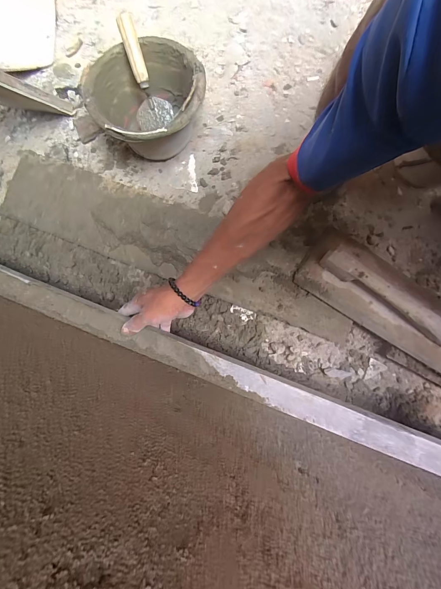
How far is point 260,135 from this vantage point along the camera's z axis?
2.173ft

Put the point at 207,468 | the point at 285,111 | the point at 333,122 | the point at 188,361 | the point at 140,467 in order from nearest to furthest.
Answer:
the point at 140,467, the point at 207,468, the point at 333,122, the point at 188,361, the point at 285,111

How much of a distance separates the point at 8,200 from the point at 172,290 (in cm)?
55.4

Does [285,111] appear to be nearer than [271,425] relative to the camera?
No

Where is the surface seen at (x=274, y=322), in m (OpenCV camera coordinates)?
(0.122, 0.057, 0.647)

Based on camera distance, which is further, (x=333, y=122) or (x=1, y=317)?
(x=1, y=317)

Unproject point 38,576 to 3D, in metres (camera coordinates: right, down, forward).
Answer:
(-0.066, 0.100, 0.112)

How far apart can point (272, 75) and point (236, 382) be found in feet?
2.49

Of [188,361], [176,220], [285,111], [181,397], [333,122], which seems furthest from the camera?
[285,111]

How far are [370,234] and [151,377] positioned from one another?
0.58 meters

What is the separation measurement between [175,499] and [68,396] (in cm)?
12.1

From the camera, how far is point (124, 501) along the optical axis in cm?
16.1

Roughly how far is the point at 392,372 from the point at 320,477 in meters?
0.48

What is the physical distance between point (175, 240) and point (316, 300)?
0.34 meters

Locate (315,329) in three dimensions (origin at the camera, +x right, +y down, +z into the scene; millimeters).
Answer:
(205, 70, 621)

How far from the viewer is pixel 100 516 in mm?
146

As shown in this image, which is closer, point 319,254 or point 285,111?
point 319,254

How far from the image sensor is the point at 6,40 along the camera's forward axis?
2.498 ft

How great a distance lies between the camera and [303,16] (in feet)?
2.19

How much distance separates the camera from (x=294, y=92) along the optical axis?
67.7cm

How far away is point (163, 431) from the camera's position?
0.25 metres

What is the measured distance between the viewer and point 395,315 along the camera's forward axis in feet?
1.93

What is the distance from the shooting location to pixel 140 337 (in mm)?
441
